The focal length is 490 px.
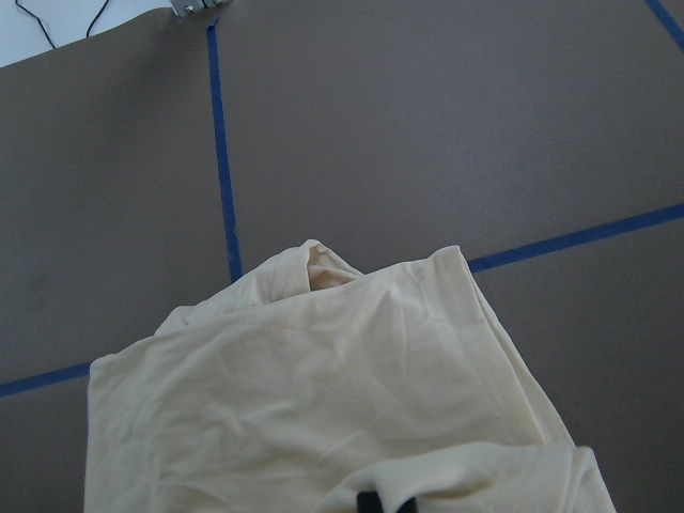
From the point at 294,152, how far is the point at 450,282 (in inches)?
7.21

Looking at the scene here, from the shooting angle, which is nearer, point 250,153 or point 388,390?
point 388,390

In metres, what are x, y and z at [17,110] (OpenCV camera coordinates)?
(-0.358, -0.159, 0.541)

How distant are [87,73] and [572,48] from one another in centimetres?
49.4

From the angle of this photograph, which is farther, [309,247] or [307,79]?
[307,79]

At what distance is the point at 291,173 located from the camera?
422mm

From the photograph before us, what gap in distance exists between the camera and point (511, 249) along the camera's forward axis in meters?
0.352

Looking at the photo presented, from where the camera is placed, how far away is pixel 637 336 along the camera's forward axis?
0.309 m

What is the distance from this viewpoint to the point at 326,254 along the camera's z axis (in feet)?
1.234

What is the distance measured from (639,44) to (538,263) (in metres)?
0.222

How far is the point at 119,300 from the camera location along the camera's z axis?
1.311 feet

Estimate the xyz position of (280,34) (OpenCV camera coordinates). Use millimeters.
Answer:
(-64, -225, 506)

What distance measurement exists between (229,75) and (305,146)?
0.133m

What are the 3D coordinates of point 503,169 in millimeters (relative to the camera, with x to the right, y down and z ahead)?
(124, -66, 382)

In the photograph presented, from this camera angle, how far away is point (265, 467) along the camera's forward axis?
313 millimetres

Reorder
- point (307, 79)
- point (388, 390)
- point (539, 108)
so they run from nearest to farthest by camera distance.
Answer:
point (388, 390) → point (539, 108) → point (307, 79)

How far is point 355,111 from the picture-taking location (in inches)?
17.26

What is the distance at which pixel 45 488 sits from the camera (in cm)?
34.2

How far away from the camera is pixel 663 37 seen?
16.00 inches

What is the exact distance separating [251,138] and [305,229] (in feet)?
0.376

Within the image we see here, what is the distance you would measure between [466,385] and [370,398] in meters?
0.062

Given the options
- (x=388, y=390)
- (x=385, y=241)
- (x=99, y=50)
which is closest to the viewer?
(x=388, y=390)

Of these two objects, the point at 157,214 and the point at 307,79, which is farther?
the point at 307,79
